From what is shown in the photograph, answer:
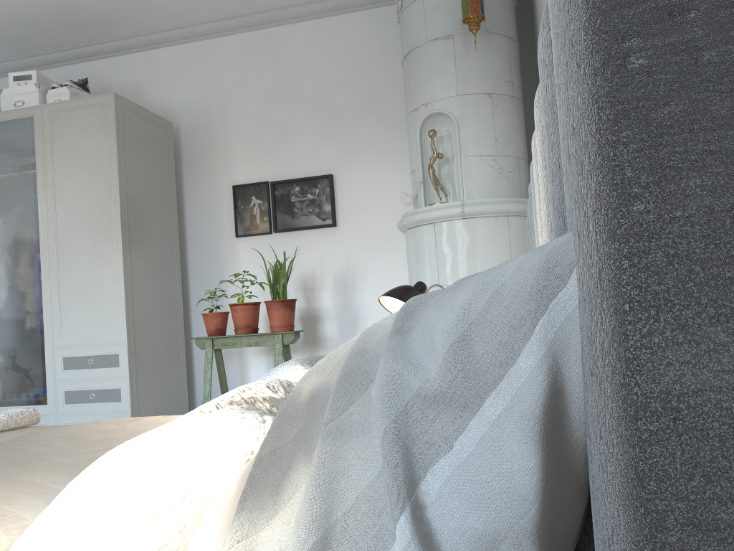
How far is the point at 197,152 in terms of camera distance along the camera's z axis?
425 cm

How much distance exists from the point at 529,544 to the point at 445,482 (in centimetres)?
6

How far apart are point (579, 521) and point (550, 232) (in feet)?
0.97

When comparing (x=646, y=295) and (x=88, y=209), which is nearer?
(x=646, y=295)

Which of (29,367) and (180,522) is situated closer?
(180,522)

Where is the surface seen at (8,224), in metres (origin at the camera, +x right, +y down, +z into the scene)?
(-3.30, -0.58, 5.87)

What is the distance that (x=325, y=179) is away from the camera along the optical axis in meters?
4.02

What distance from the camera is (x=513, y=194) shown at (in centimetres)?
314

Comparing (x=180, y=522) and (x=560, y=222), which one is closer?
(x=560, y=222)

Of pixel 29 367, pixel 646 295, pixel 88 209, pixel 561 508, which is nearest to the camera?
pixel 646 295

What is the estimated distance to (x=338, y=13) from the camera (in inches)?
159

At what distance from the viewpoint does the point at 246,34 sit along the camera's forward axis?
4193mm

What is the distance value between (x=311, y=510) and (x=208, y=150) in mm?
4094

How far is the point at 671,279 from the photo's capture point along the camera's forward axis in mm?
267

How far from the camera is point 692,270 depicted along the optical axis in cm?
27

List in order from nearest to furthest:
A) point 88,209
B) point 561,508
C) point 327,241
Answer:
point 561,508, point 88,209, point 327,241

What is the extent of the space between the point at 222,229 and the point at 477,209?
1.90 m

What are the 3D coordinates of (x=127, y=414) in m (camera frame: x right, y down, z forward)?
(-1.31, 0.70, 3.48)

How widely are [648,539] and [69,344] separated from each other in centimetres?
378

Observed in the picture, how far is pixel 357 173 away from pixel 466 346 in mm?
3678

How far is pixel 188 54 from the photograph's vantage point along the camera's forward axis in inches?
169

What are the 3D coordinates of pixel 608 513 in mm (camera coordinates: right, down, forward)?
(116, 109, 305)

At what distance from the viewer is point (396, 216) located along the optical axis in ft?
12.9
